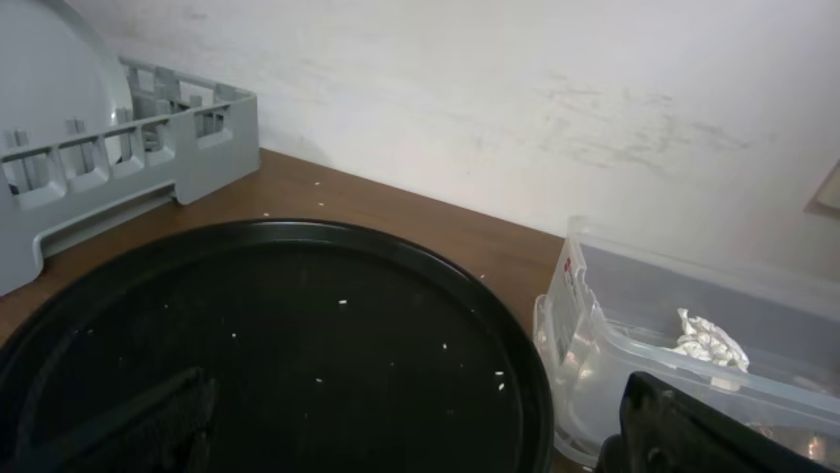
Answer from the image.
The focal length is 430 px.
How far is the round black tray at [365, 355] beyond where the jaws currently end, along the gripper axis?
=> For the fingertips to be even with the round black tray at [365, 355], the arm must advance 7.5 inches.
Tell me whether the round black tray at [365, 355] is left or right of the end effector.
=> Compared with the jaws, the round black tray at [365, 355] is off to the left.
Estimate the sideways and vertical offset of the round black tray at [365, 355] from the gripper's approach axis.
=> To center the round black tray at [365, 355] on the tool axis, the gripper moves 1.6 inches to the left and 6.0 inches down.
